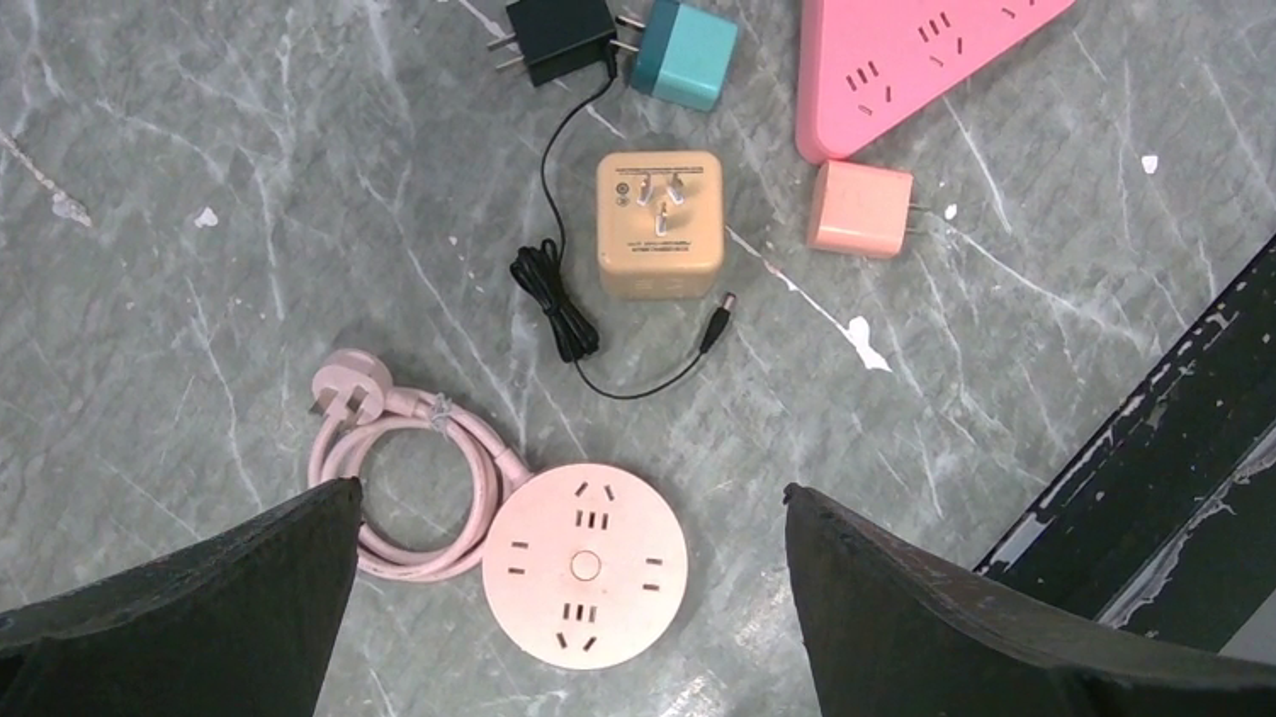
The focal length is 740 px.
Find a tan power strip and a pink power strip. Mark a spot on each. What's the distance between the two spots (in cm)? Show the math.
Tan power strip: at (658, 187), depth ≈ 33.1 cm
Pink power strip: at (889, 51), depth ≈ 35.2 cm
Gap across the image ≈ 13.5 cm
Depth gap = 35.2 − 33.1 = 2.1 cm
Distance = √(gap across the image² + depth gap²) = √(13.5² + 2.1²) = 13.7 cm
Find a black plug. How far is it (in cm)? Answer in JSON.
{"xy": [558, 41], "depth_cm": 36.6}
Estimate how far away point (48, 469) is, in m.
0.40
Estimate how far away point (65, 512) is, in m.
0.40
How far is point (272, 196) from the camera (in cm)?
39.7
